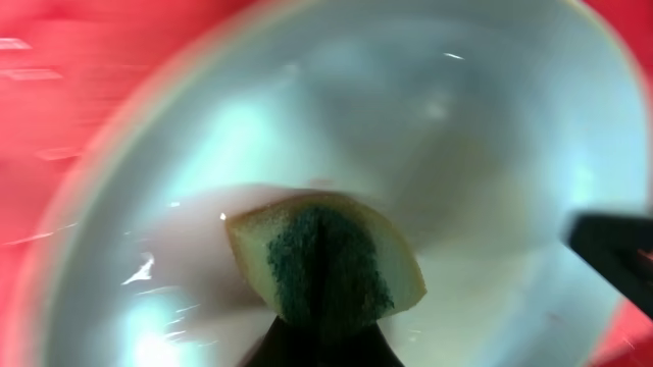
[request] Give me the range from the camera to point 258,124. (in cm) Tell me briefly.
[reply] In this image, the depth of point 258,124 is roughly 7.9 cm.
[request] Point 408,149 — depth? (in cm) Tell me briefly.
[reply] The estimated depth of point 408,149 from the camera is 9.6 cm.
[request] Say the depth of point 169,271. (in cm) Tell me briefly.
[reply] Seen from the camera, point 169,271 lies at a depth of 8.4 cm.
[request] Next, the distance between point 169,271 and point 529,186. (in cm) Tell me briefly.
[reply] As the crow flies, point 169,271 to point 529,186 is 12.0 cm.
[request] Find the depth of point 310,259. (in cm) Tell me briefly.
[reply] Measured from the camera, point 310,259 is 7.8 cm away.
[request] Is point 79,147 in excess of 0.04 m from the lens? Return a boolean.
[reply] true
